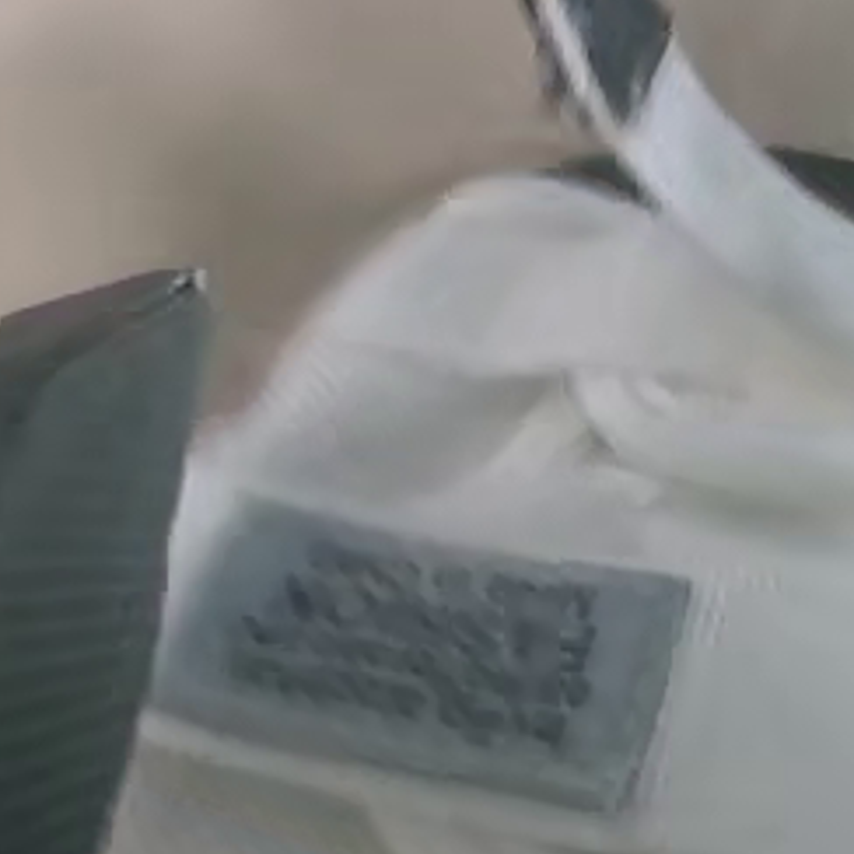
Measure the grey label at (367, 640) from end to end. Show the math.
Physical size ≈ 3.8 cm
Opposite edges: (193, 605), (660, 699)
Size in the image = sqrt((660 - 193)^2 + (699 - 605)^2) = 476 px
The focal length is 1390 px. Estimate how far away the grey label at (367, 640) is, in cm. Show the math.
Depth = focal length * physical size / size in the image = 1390 * 3.8 / 476 = 11.1 cm
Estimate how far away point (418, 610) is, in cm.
11.1
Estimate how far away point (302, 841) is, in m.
0.100
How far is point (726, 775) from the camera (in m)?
0.101
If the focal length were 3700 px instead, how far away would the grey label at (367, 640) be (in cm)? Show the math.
Depth = focal length * physical size / size in the image = 3700 * 3.8 / 476 = 29.5 cm
